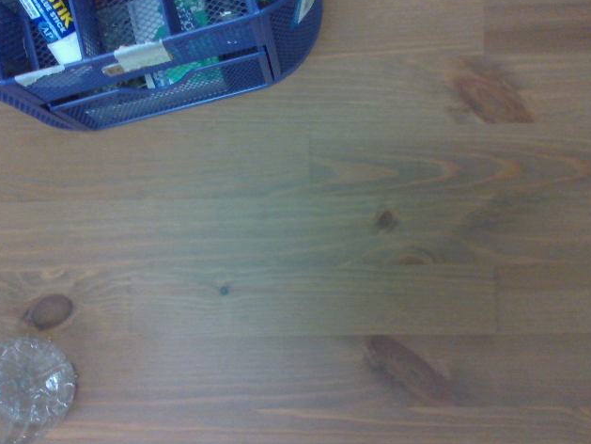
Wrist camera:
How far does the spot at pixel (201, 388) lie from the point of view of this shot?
14.8 inches, roughly.
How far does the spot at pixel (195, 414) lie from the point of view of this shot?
14.8 inches or so.
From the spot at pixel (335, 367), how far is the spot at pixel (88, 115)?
Somewhere around 8.8 inches.
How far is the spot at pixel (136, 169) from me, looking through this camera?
Roughly 15.0 inches.
